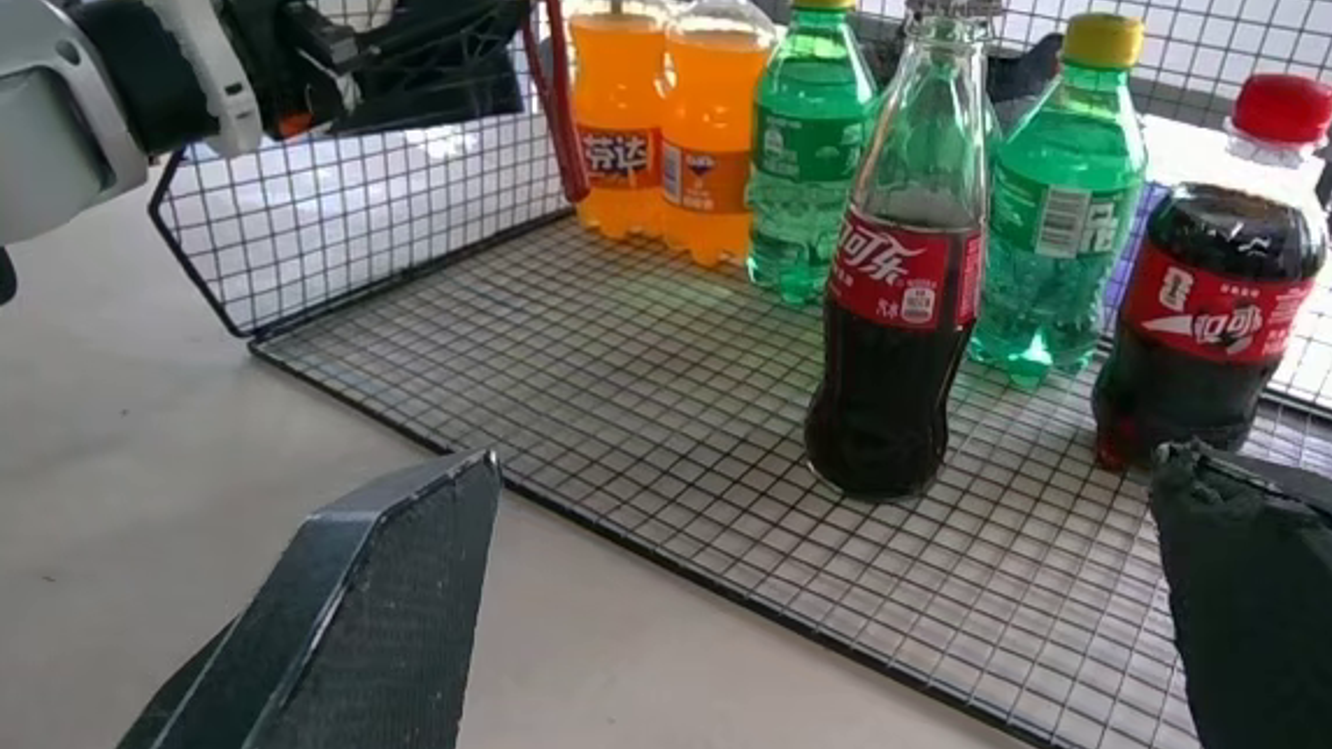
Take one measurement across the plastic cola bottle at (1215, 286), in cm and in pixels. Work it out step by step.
Actual size ≈ 14.4 cm
Edges: (1141, 463), (1304, 80)
Size in pixels = sqrt((1304 - 1141)^2 + (463 - 80)^2) = 416 px
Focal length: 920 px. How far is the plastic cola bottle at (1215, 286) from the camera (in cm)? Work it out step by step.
Distance = focal length * actual size / size in pixels = 920 * 14.4 / 416 = 31.8 cm
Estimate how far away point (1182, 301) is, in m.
0.320
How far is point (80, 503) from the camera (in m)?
0.315
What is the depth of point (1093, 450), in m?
0.383
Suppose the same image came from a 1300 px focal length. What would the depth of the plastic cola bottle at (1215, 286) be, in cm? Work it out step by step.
Distance = focal length * actual size / size in pixels = 1300 * 14.4 / 416 = 45.0 cm
